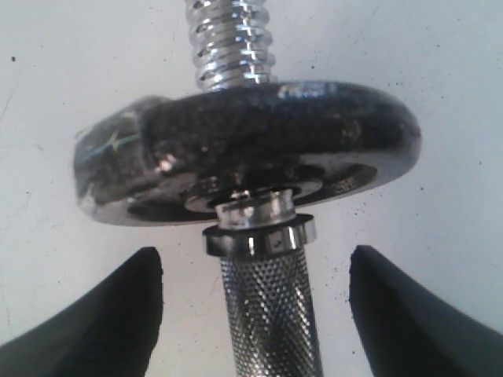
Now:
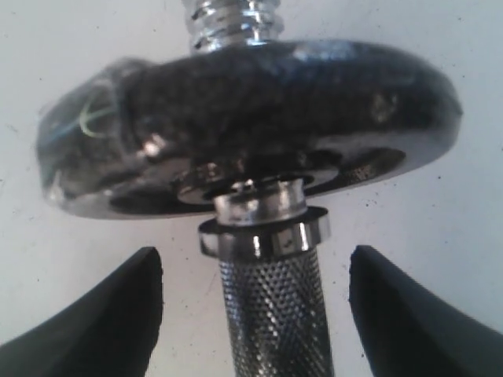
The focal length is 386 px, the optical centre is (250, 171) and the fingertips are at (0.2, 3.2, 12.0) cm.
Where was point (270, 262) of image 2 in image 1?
[263, 260]
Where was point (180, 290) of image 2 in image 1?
[185, 292]
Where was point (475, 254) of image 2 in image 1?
[456, 258]
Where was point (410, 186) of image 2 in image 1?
[394, 196]
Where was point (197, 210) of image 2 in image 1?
[201, 217]
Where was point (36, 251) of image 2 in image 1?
[58, 256]
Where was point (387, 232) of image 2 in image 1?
[375, 238]
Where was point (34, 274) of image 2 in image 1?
[55, 276]
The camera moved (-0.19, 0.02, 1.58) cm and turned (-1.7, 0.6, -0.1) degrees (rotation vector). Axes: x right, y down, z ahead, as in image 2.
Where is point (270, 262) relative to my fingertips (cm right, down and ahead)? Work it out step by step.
In image 1: (263, 260)
Lens distortion: small
With the camera's turn undone = (263, 260) rotated by (1.7, -0.6, 0.1) degrees = (259, 248)
Shift in y = 248 − 262 = -14 px
Pixels from centre = 248 − 171 = 77 px
Depth = (focal length × move down − pixels from centre × move ahead) / shift = (386 × 0.02 − 77 × 1.58) / (-14) = (7.72 − 121.66) / (-14) = -113.94 / (-14) = 8.1 cm
Right of the camera = (x − centre x) × depth / focal length = (270 − 250) × 8.1 / 386 = 0.4 cm
Down from the camera = (y − centre y) × depth / focal length = (262 − 171) × 8.1 / 386 = 1.9 cm
From the fingertips = (right, down, depth) − fingertips = (0.4, 1.9, 8.1) − (0.2, 3.2, 12.0) = (0.2, -1.3, -3.9) cm
Between the fingers? no
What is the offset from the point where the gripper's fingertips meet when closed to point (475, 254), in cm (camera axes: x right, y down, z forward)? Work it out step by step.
In image 1: (456, 258)
Lens distortion: small
With the camera's turn undone = (456, 258) rotated by (1.7, -0.6, 0.1) degrees = (449, 246)
Shift in x = 449 − 475 = -26 px
Pixels from centre = 449 − 250 = 199 px
Depth = (focal length × move right − pixels from centre × move ahead) / shift = (386 × (-0.19) − 199 × 1.58) / (-26) = (-73.34 − 314.42) / (-26) = -387.76 / (-26) = 14.9 cm
Right of the camera = (x − centre x) × depth / focal length = (475 − 250) × 14.9 / 386 = 8.7 cm
Down from the camera = (y − centre y) × depth / focal length = (254 − 171) × 14.9 / 386 = 3.2 cm
From the fingertips = (right, down, depth) − fingertips = (8.7, 3.2, 14.9) − (0.2, 3.2, 12.0) = (8.5, 0.0, 2.9) cm
Between the fingers? no
